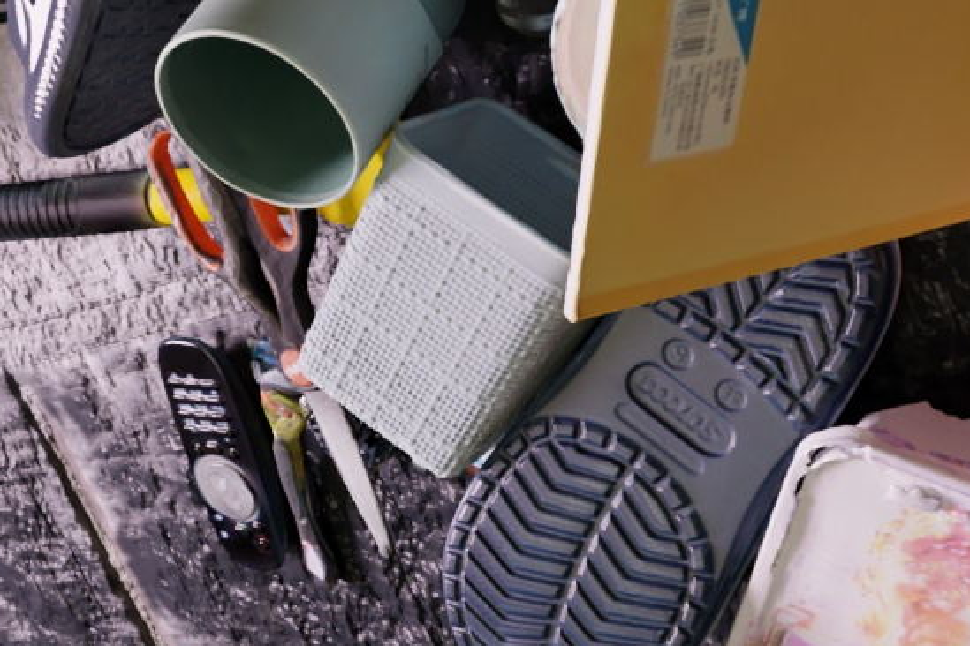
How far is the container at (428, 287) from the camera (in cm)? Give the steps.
Opposite edges: (535, 125), (396, 447)
True span parallel to the image plane: about 13.4 cm
Span in pixels = sqrt((535 - 396)^2 + (447 - 125)^2) = 351 px
Focal length: about 1620 px
Depth = focal length * true span / span in pixels = 1620 * 13.4 / 351 = 61.8 cm
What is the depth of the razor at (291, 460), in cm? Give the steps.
Opposite edges: (268, 341), (328, 582)
True span parallel to the image plane: about 12.3 cm
Span in pixels = sqrt((328 - 268)^2 + (582 - 341)^2) = 248 px
Depth = focal length * true span / span in pixels = 1620 * 12.3 / 248 = 80.3 cm
